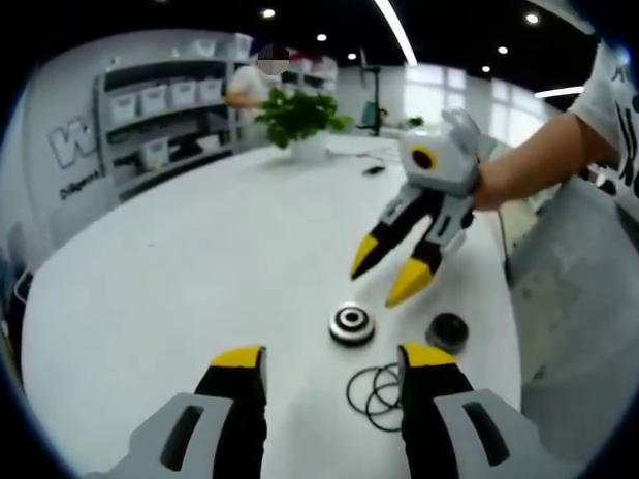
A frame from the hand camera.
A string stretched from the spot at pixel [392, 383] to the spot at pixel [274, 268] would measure one hundred ninety-five millimetres.
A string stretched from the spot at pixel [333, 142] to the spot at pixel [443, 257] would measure one thousand two hundred ninety-five millimetres.
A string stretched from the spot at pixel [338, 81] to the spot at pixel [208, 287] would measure five thousand three hundred ninety-two millimetres.
